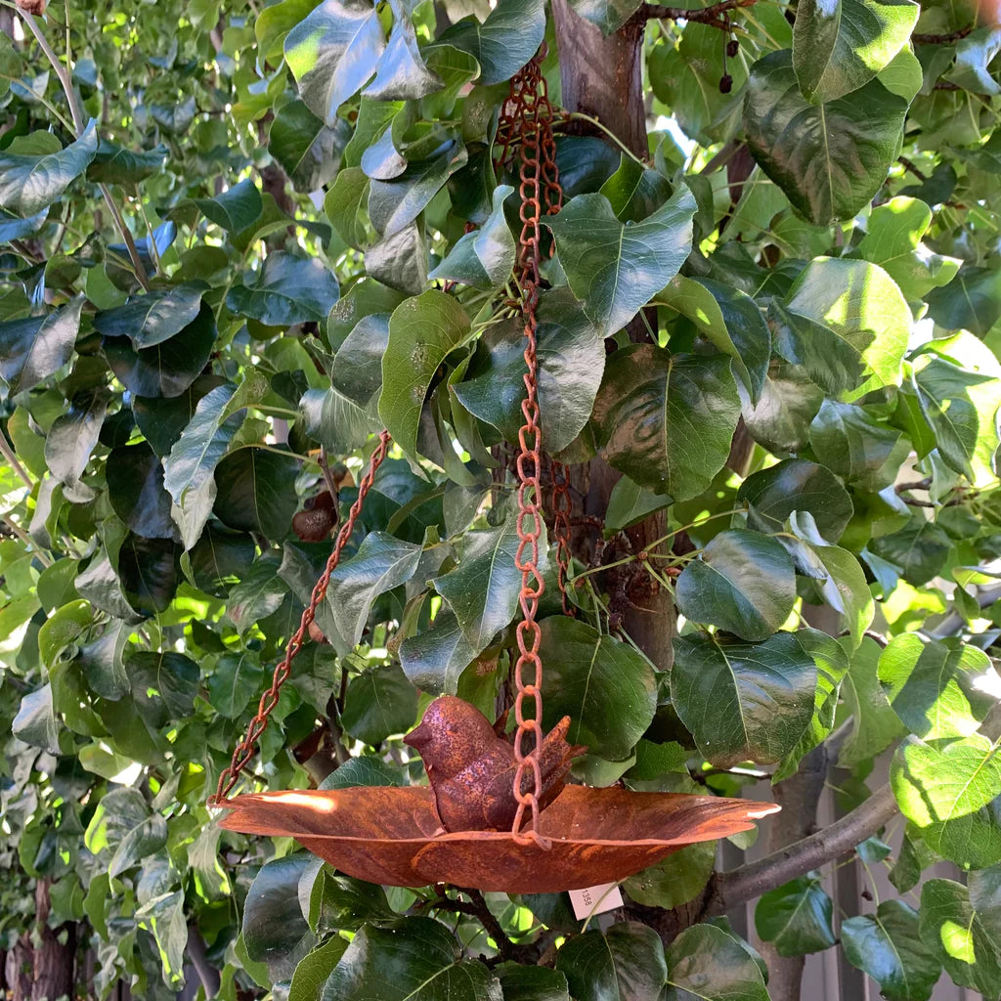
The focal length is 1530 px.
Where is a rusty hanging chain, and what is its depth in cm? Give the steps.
Location: (529, 459)
Endpoints: (529, 838), (541, 51)
Apparent size = √((541 − 529)² + (838 − 51)²) = 787 px
Physical size ≈ 35.3 cm
Depth = focal length × physical size / apparent size = 1530 × 35.3 / 787 = 68.6 cm
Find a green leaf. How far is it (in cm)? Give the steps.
Location: (820, 140)
Endpoints: (748, 88), (882, 182)
Apparent size = √((882 − 748)² + (182 − 88)²) = 164 px
Physical size ≈ 7.9 cm
Depth = focal length × physical size / apparent size = 1530 × 7.9 / 164 = 73.7 cm
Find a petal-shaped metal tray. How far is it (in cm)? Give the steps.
Location: (489, 858)
Endpoints: (220, 822), (773, 809)
Apparent size = √((773 − 220)² + (822 − 809)²) = 553 px
Physical size ≈ 22.8 cm
Depth = focal length × physical size / apparent size = 1530 × 22.8 / 553 = 63.1 cm
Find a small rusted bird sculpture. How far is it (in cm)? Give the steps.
Location: (482, 765)
Endpoints: (404, 740), (561, 788)
Apparent size = √((561 − 404)² + (788 − 740)²) = 164 px
Physical size ≈ 6.9 cm
Depth = focal length × physical size / apparent size = 1530 × 6.9 / 164 = 64.4 cm
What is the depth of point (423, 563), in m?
0.754
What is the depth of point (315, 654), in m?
0.964
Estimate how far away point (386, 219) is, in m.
0.748
